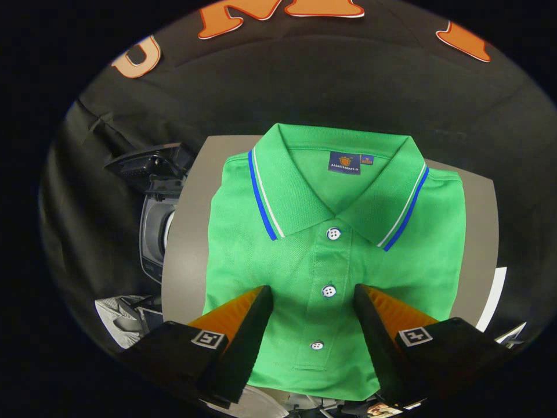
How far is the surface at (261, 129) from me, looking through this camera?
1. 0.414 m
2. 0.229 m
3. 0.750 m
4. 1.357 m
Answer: 3
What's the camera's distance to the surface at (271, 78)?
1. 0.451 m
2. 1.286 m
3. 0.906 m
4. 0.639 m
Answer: 1
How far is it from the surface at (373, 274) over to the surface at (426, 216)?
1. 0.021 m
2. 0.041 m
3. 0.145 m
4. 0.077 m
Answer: 4
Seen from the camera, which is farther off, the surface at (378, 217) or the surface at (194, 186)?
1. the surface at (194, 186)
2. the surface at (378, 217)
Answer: 1
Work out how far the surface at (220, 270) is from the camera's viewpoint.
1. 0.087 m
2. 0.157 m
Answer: 2
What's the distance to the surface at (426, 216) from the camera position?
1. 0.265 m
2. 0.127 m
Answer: 2
